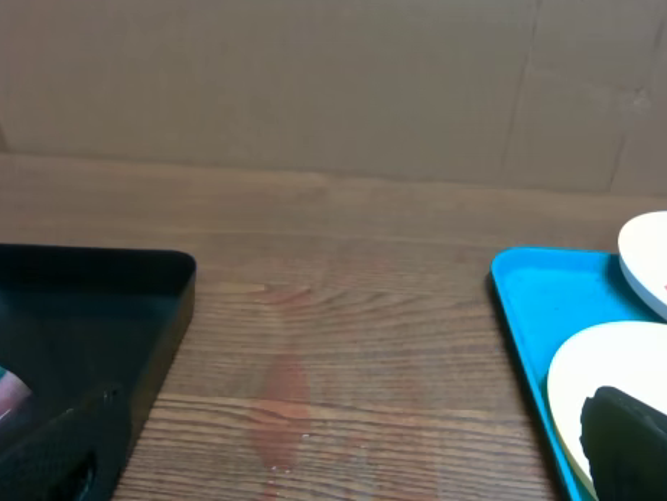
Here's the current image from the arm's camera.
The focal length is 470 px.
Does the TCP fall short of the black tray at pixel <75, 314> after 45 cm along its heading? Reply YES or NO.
NO
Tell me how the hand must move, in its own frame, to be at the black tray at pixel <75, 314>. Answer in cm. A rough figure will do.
21 cm left, then 13 cm down, then 22 cm forward
